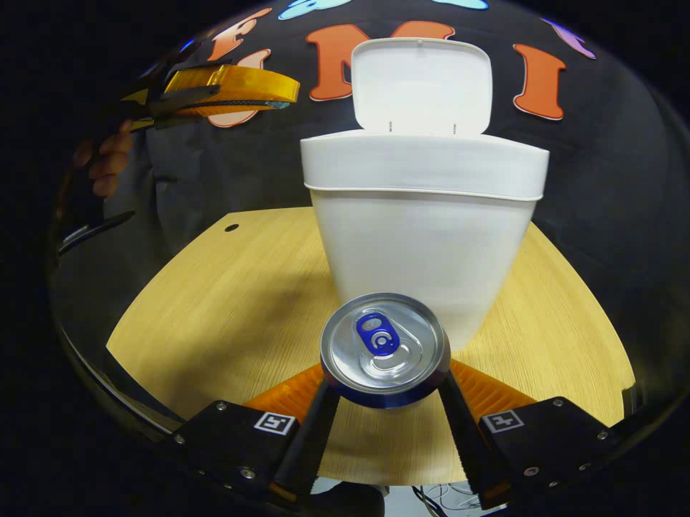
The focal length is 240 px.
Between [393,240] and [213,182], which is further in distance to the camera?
[213,182]

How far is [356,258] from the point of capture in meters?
0.200

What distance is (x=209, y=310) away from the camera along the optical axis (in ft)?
1.244

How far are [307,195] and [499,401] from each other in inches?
27.96

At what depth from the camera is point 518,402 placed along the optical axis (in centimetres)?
6.2

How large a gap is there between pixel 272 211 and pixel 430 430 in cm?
76.6

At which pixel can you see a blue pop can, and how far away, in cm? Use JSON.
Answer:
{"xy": [384, 348], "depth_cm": 9.9}

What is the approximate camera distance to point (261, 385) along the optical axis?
0.246 metres

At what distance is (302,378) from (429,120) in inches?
13.09

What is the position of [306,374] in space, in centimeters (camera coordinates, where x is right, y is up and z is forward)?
(-2.6, -7.9, 12.2)

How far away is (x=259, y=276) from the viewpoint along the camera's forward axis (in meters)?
0.449

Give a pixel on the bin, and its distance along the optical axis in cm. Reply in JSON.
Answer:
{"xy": [423, 237], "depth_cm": 16.4}

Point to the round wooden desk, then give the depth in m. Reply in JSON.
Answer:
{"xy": [226, 301], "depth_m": 0.395}

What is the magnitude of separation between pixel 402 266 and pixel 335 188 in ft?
0.297

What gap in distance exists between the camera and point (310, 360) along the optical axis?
0.274 meters

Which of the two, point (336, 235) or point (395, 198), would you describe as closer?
point (395, 198)

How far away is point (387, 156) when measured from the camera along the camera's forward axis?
0.134 meters

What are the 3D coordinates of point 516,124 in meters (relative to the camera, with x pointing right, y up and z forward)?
(0.383, 0.377, 0.339)

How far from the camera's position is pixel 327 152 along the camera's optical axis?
147mm

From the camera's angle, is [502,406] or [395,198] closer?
[502,406]
